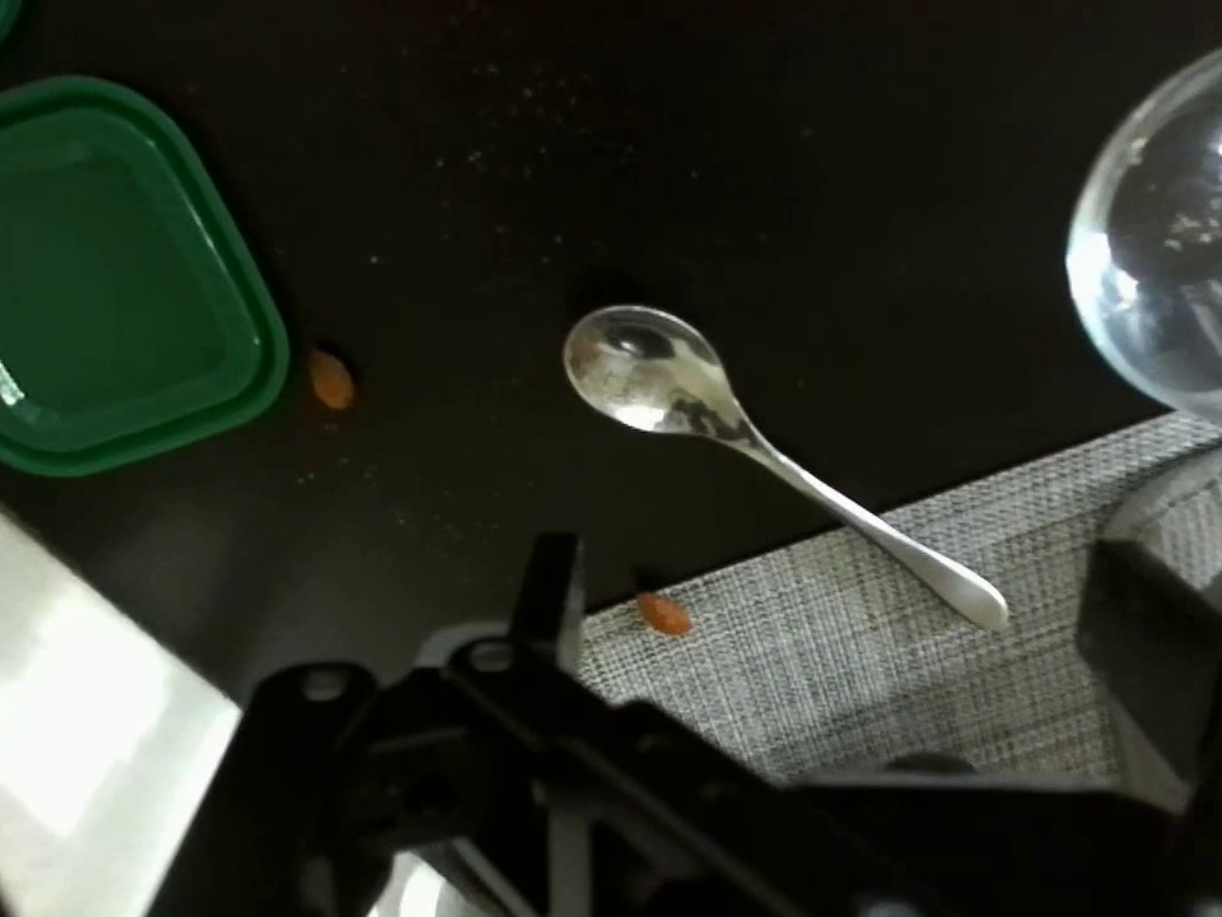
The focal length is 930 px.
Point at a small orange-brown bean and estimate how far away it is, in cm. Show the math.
Pixel: (330, 373)
Edges: (323, 350), (339, 410)
Apparent size = sqrt((339 - 323)**2 + (410 - 350)**2) = 62 px
True size ~ 1.7 cm
Depth = focal length * true size / apparent size = 930 * 1.7 / 62 = 25.5 cm
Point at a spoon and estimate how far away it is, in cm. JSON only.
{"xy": [640, 361], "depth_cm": 24.8}
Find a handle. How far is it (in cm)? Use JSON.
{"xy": [952, 581], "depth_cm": 30.1}
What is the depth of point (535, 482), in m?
0.278
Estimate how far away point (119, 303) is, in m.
0.242
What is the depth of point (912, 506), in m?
0.291
